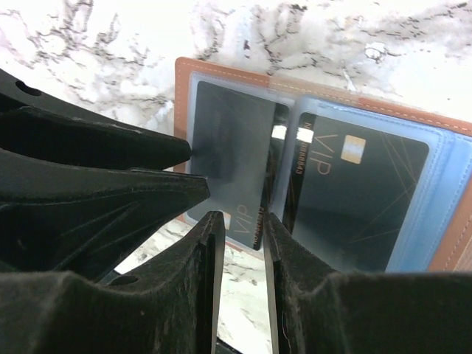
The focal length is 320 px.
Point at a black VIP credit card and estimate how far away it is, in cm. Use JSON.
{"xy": [357, 166], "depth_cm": 13.1}
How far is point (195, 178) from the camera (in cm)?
15.6
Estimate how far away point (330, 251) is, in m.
0.151
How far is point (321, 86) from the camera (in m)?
0.144
